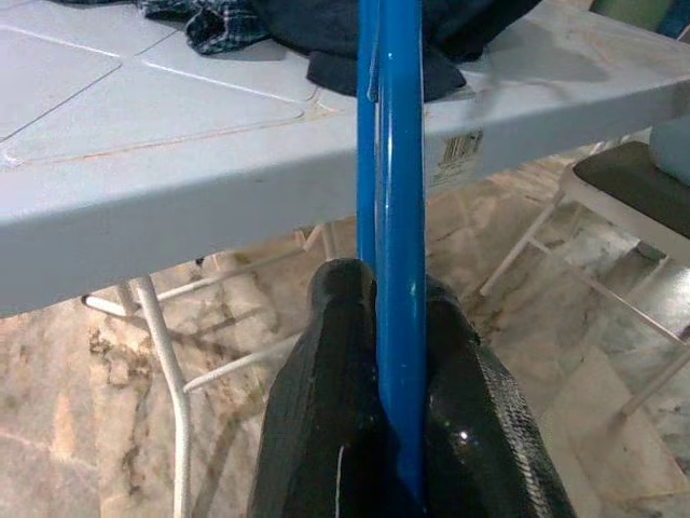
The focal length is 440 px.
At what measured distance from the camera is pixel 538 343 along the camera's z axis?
1062 millimetres

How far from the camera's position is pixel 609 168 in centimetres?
89.4

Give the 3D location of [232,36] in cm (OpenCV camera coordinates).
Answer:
(-7.6, -14.5, 28.0)

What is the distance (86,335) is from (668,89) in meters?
1.06

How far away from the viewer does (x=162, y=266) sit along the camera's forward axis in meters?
0.19

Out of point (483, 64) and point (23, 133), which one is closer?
point (23, 133)

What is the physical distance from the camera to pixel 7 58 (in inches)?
9.27

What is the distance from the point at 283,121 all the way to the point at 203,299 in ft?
2.98

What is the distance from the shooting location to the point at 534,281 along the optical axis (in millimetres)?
1216

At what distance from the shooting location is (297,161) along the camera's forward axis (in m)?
0.20

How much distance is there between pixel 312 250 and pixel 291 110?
38.74 inches

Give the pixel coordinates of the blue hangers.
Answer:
[388,216]

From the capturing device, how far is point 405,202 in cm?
6.3

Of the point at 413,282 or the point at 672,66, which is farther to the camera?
the point at 672,66

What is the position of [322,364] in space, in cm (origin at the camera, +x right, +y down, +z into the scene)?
(-0.4, 1.5, 6.2)

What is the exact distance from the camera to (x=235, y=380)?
2.999 ft

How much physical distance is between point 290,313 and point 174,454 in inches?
15.21

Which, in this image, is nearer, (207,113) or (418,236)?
(418,236)
